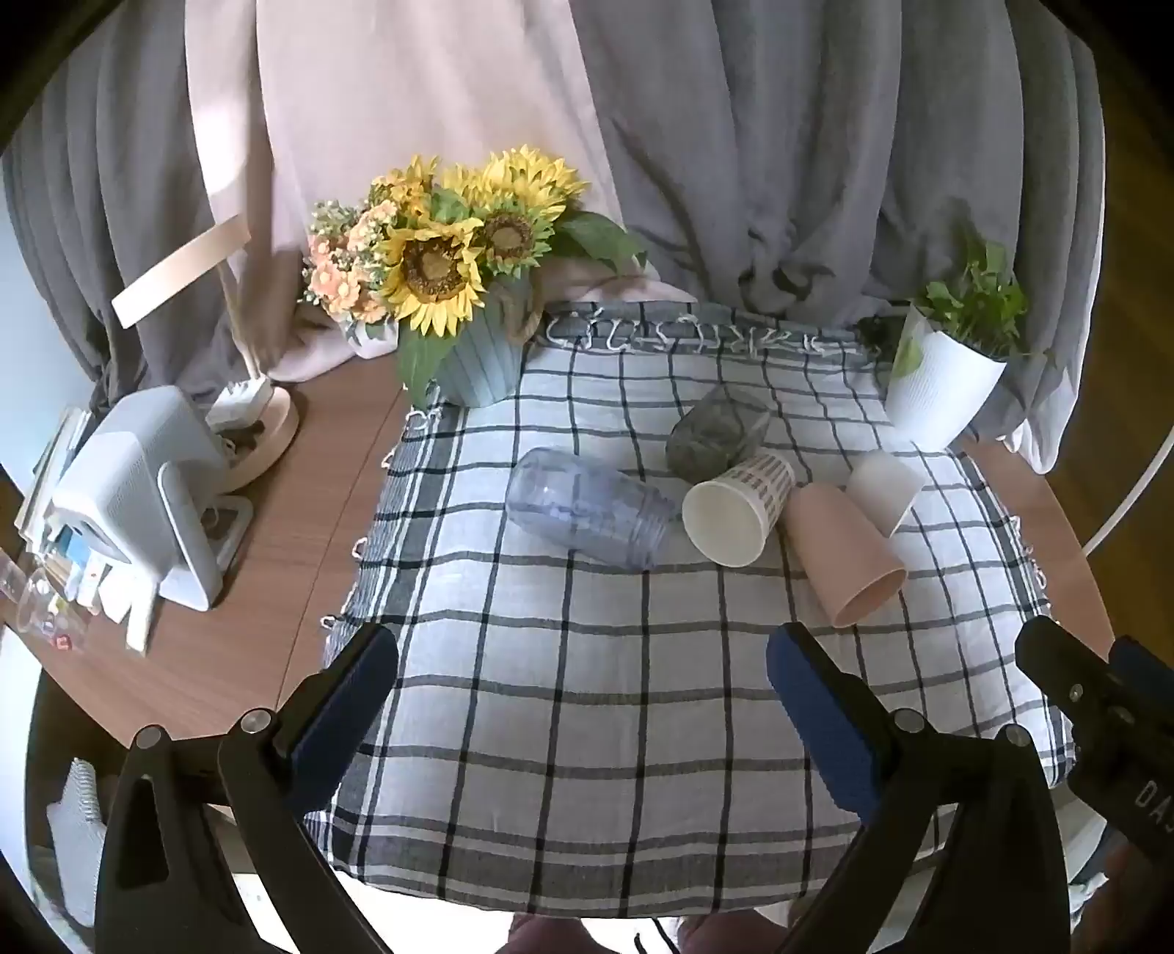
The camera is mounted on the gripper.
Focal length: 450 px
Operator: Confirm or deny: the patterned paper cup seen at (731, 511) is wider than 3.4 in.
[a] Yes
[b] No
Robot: b
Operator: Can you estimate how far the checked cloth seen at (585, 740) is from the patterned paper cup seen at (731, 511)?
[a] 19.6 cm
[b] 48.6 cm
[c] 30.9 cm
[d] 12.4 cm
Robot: a
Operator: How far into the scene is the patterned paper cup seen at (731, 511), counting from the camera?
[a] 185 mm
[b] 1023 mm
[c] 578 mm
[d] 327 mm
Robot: d
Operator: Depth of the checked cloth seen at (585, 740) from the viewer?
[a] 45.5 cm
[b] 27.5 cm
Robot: b
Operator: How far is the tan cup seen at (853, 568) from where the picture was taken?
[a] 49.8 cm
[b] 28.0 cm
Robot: b
